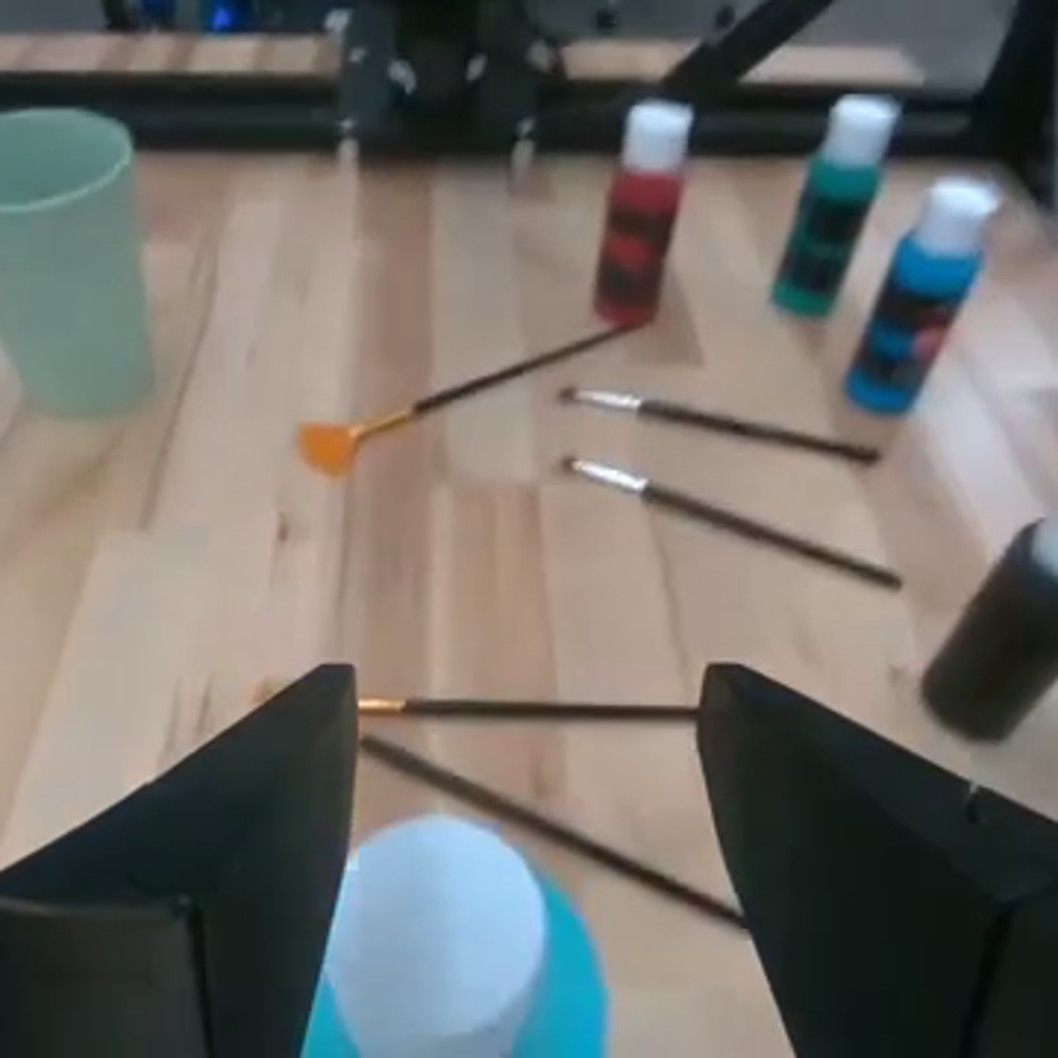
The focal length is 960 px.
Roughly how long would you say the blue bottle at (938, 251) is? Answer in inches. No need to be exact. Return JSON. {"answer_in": 4}
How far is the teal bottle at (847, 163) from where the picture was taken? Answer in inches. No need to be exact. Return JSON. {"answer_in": 17}
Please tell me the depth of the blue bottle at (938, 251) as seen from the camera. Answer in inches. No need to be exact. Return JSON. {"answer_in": 15}
